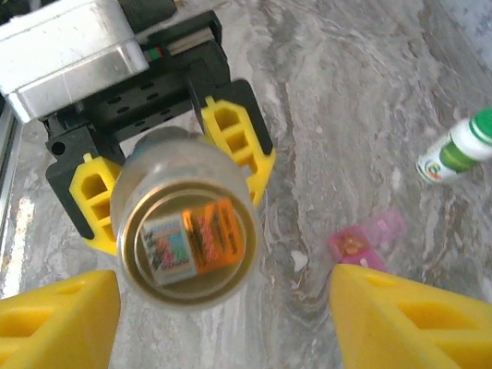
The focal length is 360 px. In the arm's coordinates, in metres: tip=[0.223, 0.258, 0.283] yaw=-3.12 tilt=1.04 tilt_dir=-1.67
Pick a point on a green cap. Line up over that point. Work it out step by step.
Green cap: pixel (491, 122)
Going straight down, the gripper lands at: (219, 290)
Offset right in the image ≈ 0.327 m
Offset up in the image ≈ 0.210 m
Image right, in the arm's axes = (cos(yaw), sin(yaw)) = (cos(-3.12), sin(-3.12)) = (-1.000, -0.022)
Image up, in the arm's axes = (-sin(yaw), cos(yaw)) = (0.022, -1.000)
Move = offset right · image right + offset up · image up = 0.327 · (-1.000, -0.022) + 0.210 · (0.022, -1.000) = (-0.322, -0.217) m
Goal = tip + move = (0.223, 0.258) + (-0.322, -0.217) = (-0.099, 0.041) m
Distance to move = √((-0.322)² + (-0.217)²) = 0.388 m
Already lined up (within 0.02 m)? 0.388 ≥ 0.02, so no
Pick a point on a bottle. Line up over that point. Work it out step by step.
Bottle: pixel (474, 138)
Going straight down, the gripper lands at: (219, 290)
Offset right in the image ≈ 0.316 m
Offset up in the image ≈ 0.198 m
Image right, in the arm's axes = (cos(yaw), sin(yaw)) = (cos(-3.12), sin(-3.12)) = (-1.000, -0.022)
Image up, in the arm's axes = (-sin(yaw), cos(yaw)) = (0.022, -1.000)
Move = offset right · image right + offset up · image up = 0.316 · (-1.000, -0.022) + 0.198 · (0.022, -1.000) = (-0.312, -0.205) m
Goal = tip + move = (0.223, 0.258) + (-0.312, -0.205) = (-0.089, 0.053) m
Distance to move = √((-0.312)² + (-0.205)²) = 0.373 m
Already lined up (within 0.02 m)? 0.373 ≥ 0.02, so no
